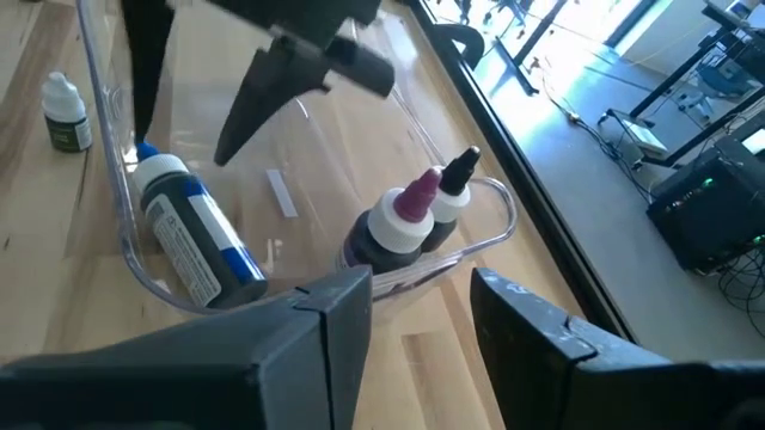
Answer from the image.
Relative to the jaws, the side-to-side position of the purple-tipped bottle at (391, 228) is 1 centimetre to the left.
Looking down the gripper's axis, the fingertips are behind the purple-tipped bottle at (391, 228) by 6 centimetres.
